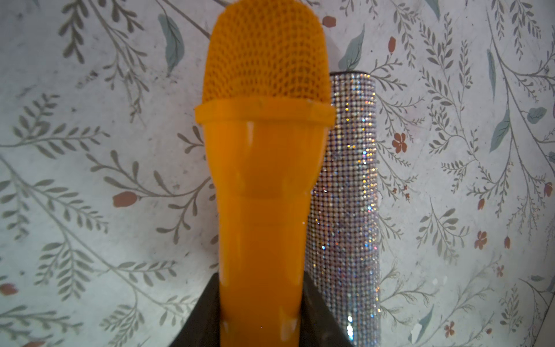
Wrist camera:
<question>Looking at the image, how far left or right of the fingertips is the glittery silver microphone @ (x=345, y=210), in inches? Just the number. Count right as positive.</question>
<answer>1.6</answer>
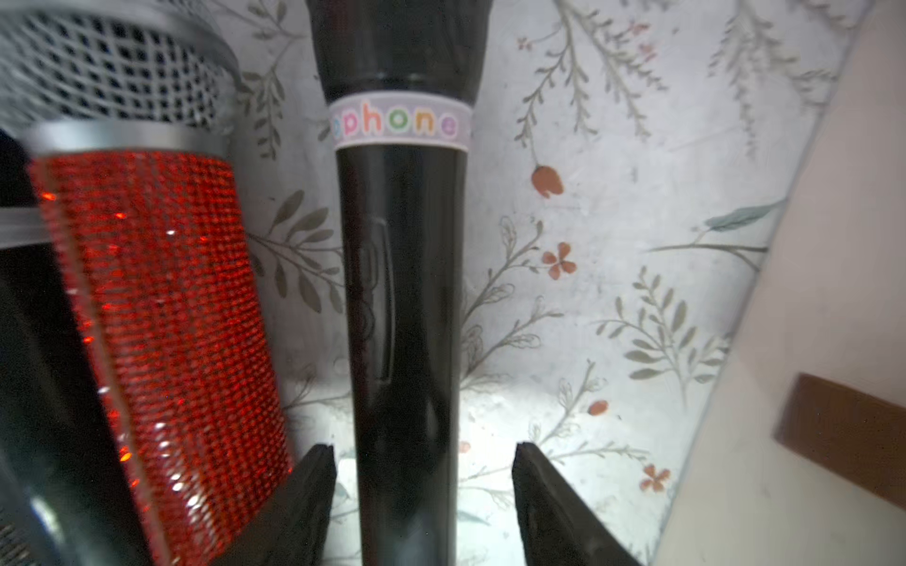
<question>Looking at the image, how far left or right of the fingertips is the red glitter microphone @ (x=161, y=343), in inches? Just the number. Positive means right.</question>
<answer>-2.5</answer>
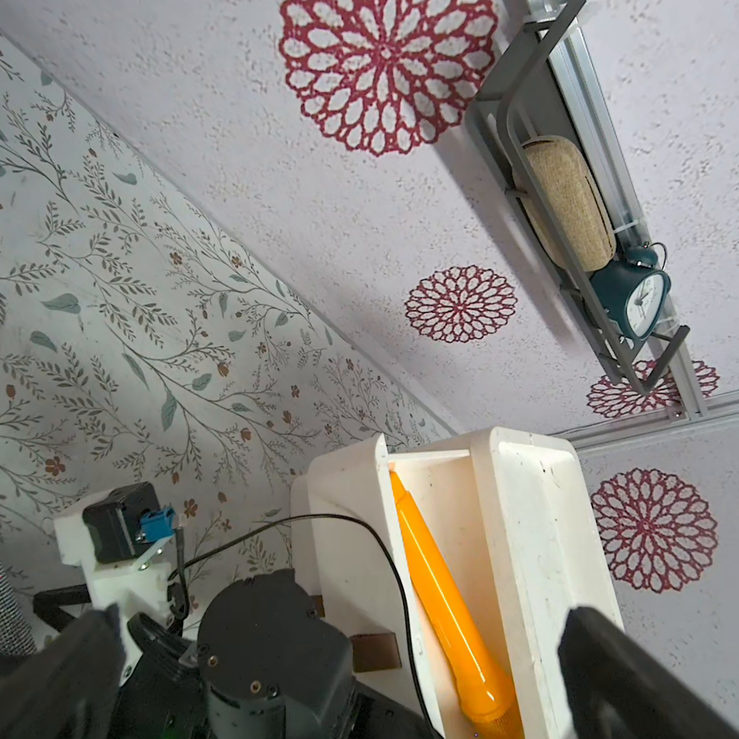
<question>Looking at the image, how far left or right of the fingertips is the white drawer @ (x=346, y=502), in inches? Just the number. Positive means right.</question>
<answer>-0.2</answer>
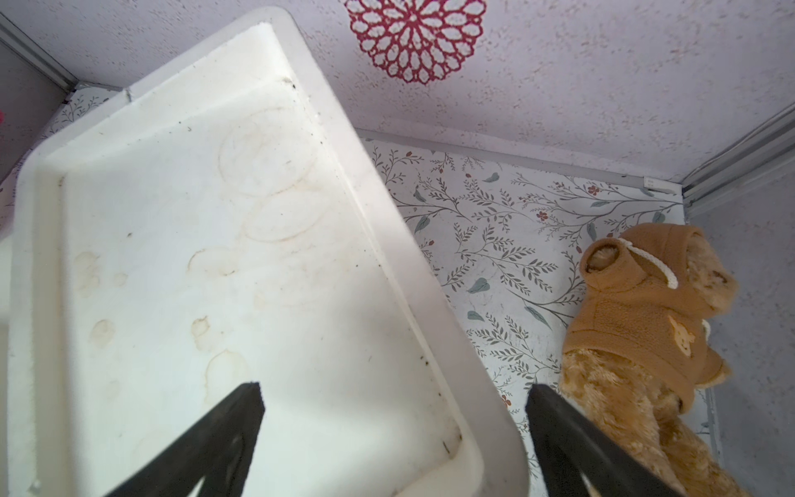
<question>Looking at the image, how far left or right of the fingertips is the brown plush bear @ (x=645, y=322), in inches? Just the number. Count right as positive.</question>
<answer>9.7</answer>
